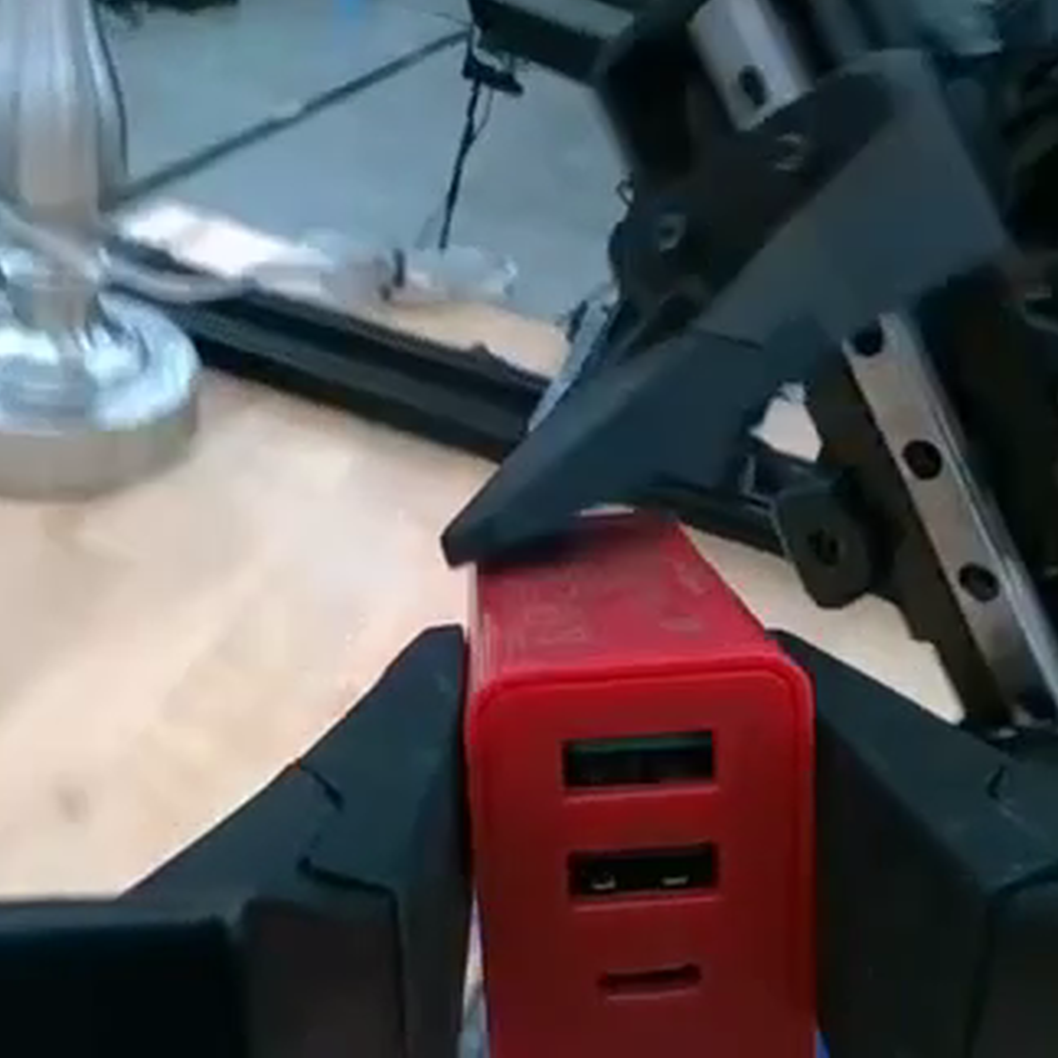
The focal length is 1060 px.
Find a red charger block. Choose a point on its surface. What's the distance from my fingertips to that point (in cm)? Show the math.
Where the fingertips would meet: pixel (610, 667), depth ≈ 11.0 cm
Red charger block: pixel (638, 765), depth ≈ 8.1 cm
Forward = object depth − fingertip depth = 8.1 − 11.0 = -2.9 cm
Right of the fingertips ≈ 0.0 cm
Down from the fingertips ≈ 0.3 cm
Straight-line distance = √(forward² + right² + down²) = √((-2.9)² + 0.0² + 0.3²) = 2.9 cm
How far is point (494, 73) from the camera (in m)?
1.042
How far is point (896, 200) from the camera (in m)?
0.132
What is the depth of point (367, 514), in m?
0.484
